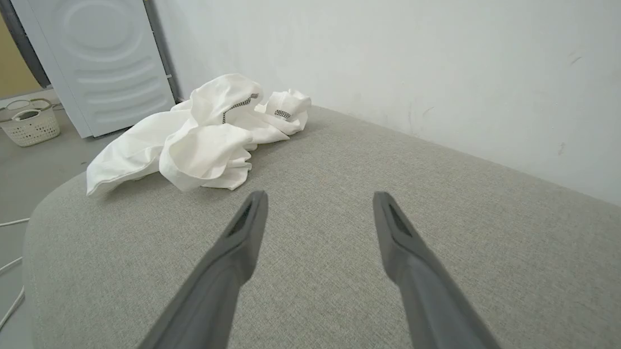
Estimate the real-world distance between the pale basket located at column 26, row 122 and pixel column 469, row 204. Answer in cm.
190.4 centimetres

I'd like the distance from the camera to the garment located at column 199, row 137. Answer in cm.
31.8 centimetres

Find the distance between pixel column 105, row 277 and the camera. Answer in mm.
253 millimetres

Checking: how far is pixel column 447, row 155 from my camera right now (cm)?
37.3 centimetres

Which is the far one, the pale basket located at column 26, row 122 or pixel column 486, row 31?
the pale basket located at column 26, row 122

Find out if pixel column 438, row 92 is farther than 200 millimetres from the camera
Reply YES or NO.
YES

